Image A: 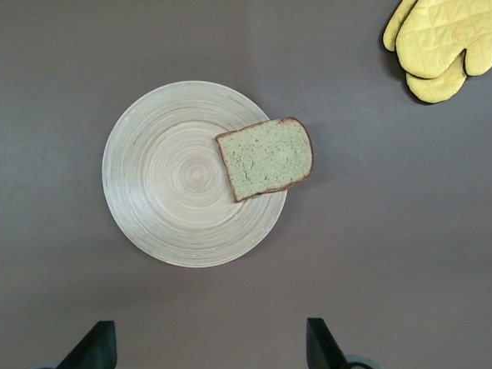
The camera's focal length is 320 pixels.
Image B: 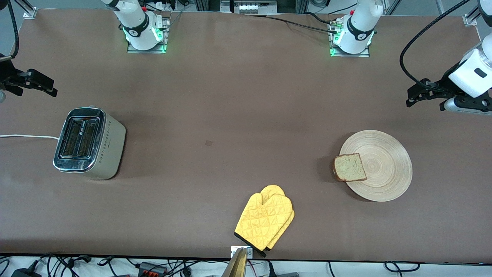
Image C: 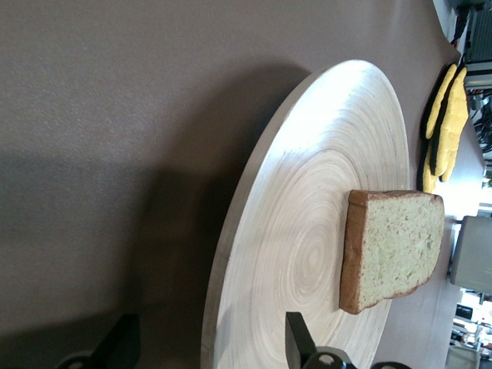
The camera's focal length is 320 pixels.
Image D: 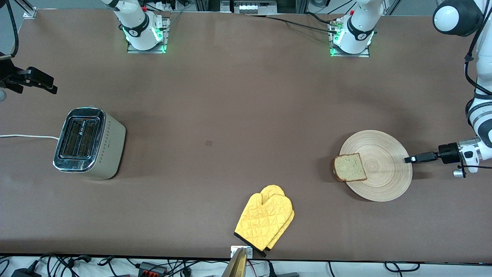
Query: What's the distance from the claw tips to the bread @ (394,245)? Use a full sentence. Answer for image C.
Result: The Euclidean distance from the gripper fingertips to the bread @ (394,245) is 23 centimetres.
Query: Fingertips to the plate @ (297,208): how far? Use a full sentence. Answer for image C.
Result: The straight-line distance between the gripper tips and the plate @ (297,208) is 10 centimetres.
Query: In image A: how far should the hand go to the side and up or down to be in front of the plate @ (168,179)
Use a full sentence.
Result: The end effector points straight at the plate @ (168,179) after shifting 10 centimetres to the left and 7 centimetres up.
